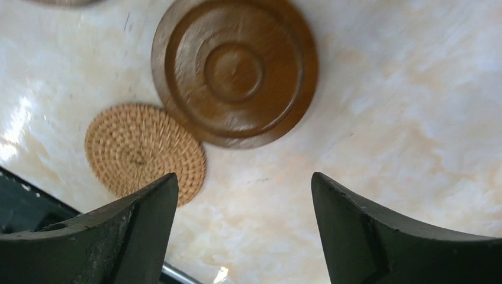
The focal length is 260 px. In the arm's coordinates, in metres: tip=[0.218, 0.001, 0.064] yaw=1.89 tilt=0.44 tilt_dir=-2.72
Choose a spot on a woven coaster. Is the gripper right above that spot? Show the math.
Woven coaster: pixel (140, 146)
Going straight down, the gripper lands at: (248, 143)
Error right in the image ≈ -0.086 m
Error up in the image ≈ -0.006 m
Image right, in the arm's axes = (cos(yaw), sin(yaw)) = (cos(1.89), sin(1.89)) = (-0.314, 0.949)
Image up, in the arm's axes = (-sin(yaw), cos(yaw)) = (-0.949, -0.314)
Move = error right × image right + error up × image up = -0.086 × (-0.314, 0.949) + (-0.006) × (-0.949, -0.314) = (0.033, -0.080) m
Target = tip + move = (0.218, 0.001) + (0.033, -0.080) = (0.251, -0.079) m
Length of the move = √(0.033² + (-0.080)²) = 0.087 m
Lined up (within 0.02 m)? 0.087 ≥ 0.02, so no
